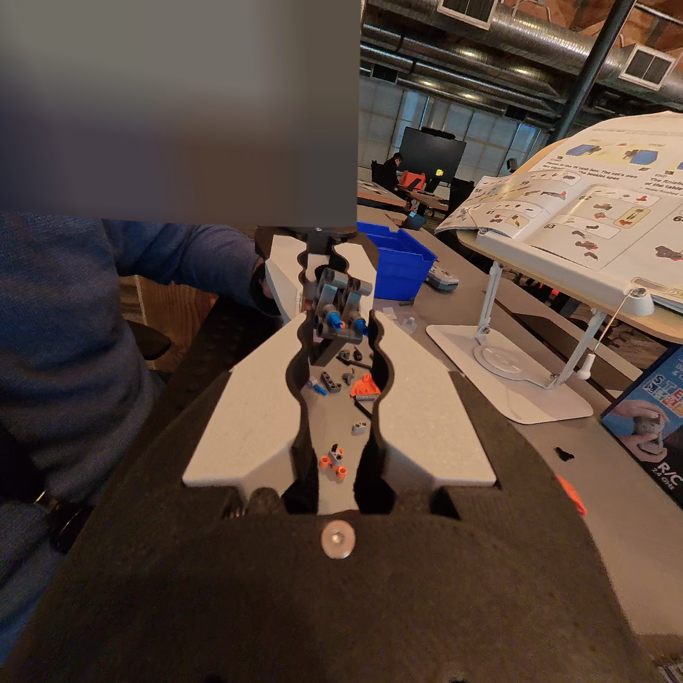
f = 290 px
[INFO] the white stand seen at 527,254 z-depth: 351 mm
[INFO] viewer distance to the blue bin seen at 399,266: 540 mm
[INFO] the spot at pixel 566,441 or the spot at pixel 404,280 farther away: the spot at pixel 404,280
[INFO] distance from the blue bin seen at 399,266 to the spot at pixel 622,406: 377 mm
